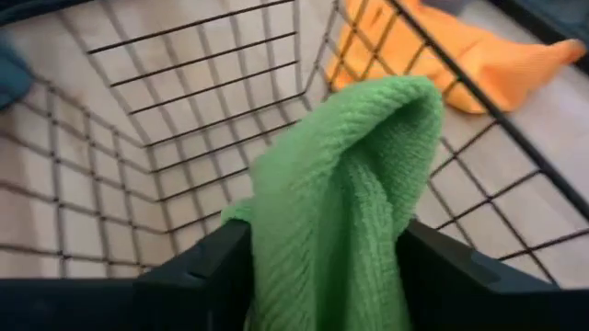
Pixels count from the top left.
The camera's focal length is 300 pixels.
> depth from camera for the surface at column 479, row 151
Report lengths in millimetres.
269 mm
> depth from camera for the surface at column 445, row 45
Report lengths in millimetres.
289 mm
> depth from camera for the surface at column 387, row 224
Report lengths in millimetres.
81 mm
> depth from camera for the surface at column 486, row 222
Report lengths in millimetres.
238 mm
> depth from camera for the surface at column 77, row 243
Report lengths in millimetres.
222 mm
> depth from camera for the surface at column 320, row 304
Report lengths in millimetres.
85 mm
